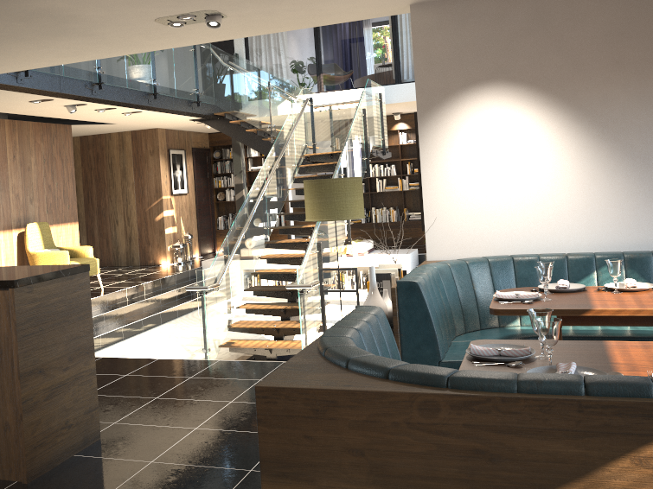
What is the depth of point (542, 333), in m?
3.024
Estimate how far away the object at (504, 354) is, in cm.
312.3
